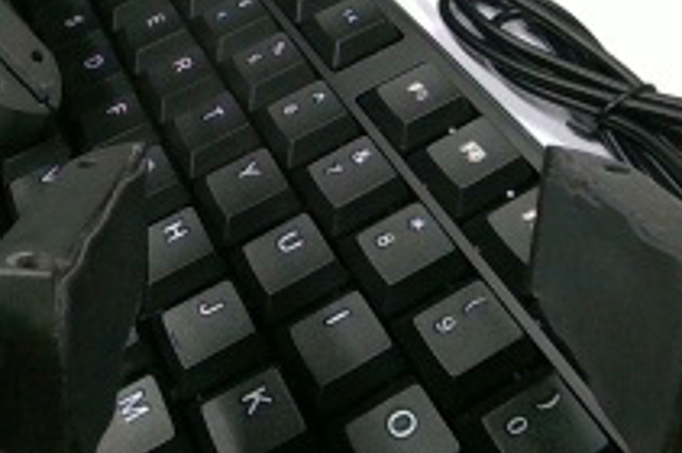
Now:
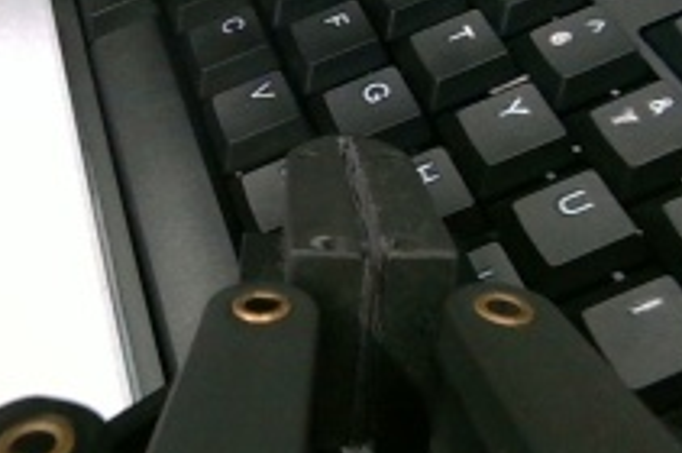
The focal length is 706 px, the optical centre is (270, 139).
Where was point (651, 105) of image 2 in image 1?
[353, 156]
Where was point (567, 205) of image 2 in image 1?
[285, 243]
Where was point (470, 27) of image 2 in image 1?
[221, 106]
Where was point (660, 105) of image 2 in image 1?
[361, 156]
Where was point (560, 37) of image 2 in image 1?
[290, 108]
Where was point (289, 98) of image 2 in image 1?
hidden
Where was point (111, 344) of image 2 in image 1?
out of view
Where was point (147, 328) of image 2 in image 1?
out of view
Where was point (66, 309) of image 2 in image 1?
out of view
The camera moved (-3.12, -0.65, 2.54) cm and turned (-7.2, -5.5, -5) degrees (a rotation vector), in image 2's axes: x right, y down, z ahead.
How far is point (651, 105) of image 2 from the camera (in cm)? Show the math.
Same point in image 1: (353, 156)
Lens distortion: small
With the camera's turn undone = (353, 156) rotated by (7.2, 5.5, 5) degrees = (425, 77)
Parallax in x = 425 − 651 = -226 px
Pixels from centre = 425 − 270 = 155 px
Depth = (focal length × move right − pixels from centre × move ahead) ÷ parallax = (706 × (-3.12) − 155 × 2.54) ÷ (-226) = (-2202.72 − 393.7) ÷ (-226) = -2596.42 ÷ (-226) = 11.5 cm
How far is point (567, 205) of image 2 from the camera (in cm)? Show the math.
Same point in image 1: (285, 243)
Lens distortion: small
With the camera's turn undone = (285, 243) rotated by (7.2, 5.5, 5) degrees = (347, 158)
Parallax in x = 347 − 567 = -220 px
Pixels from centre = 347 − 270 = 77 px
Depth = (focal length × move right − pixels from centre × move ahead) ÷ parallax = (706 × (-3.12) − 77 × 2.54) ÷ (-220) = (-2202.72 − 195.58) ÷ (-220) = -2398.3 ÷ (-220) = 10.9 cm
